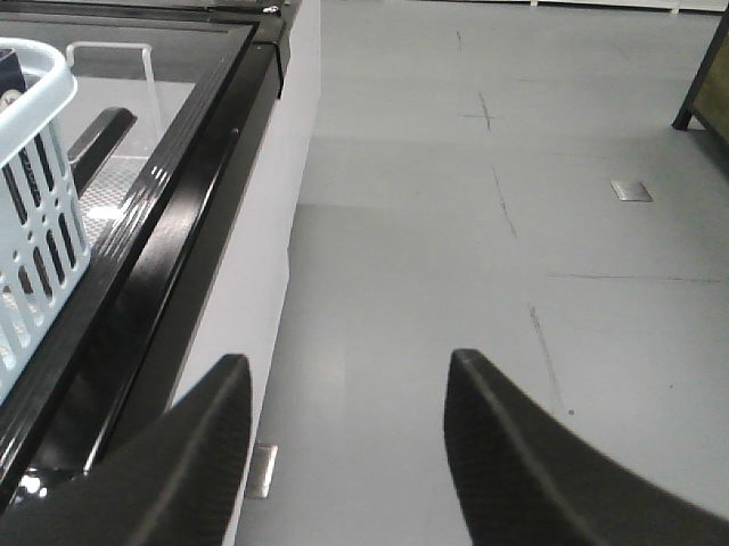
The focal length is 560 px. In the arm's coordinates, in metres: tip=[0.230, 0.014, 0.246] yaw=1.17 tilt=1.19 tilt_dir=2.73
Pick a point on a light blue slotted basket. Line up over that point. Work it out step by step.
Light blue slotted basket: at (43, 249)
Spot straight below the gripper: below the picture
Error right in the picture ~ -0.175 m
Error up in the picture ~ 0.181 m
Picture right, in the arm's axes = (cos(yaw), sin(yaw)) = (cos(1.17), sin(1.17)) = (0.390, 0.921)
Picture up, in the arm's axes = (-sin(yaw), cos(yaw)) = (-0.921, 0.390)
Move = error right * picture right + error up * picture up = -0.175 * (0.390, 0.921) + 0.181 * (-0.921, 0.390) = (-0.235, -0.091) m
Target = tip + move = (0.230, 0.014) + (-0.235, -0.091) = (-0.005, -0.077) m
Distance to move = sqrt((-0.235)**2 + (-0.091)**2) = 0.252 m
Lined up already (within 0.02 m)? 0.252 >= 0.02, so no
